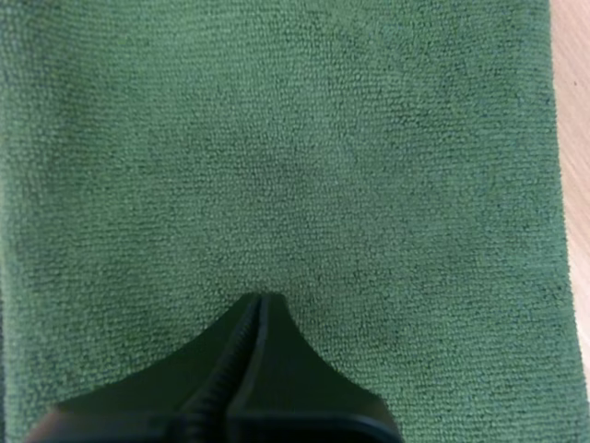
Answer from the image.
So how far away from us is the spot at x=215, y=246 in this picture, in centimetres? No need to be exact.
13 cm
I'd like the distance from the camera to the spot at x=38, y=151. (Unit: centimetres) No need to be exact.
12 cm
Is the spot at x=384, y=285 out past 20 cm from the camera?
no
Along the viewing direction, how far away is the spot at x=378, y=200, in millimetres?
133 mm
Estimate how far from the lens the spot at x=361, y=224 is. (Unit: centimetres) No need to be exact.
13 cm
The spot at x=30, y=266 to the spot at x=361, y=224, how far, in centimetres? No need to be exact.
11 cm
